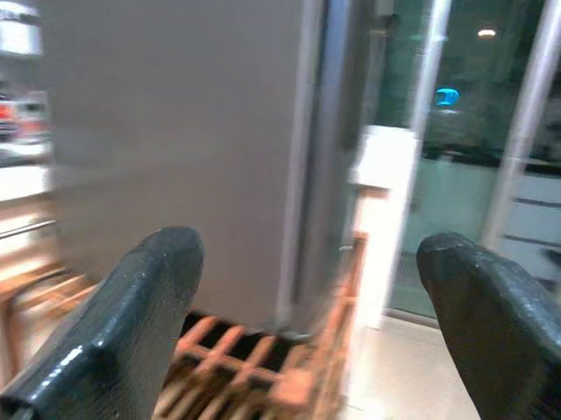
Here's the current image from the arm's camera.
If I drew a straight line from pixel (11, 105) to pixel (18, 115), how long would it be, in cm? Number only.
2.5

In three-dimensional space, how far apart are pixel (242, 165) and pixel (227, 62), in cm? Number only.
11.1

What distance separates pixel (18, 115) from the camera, in cm? Number only.
88.7

does the camera sit more than 40 centimeters from pixel (11, 105)
Yes

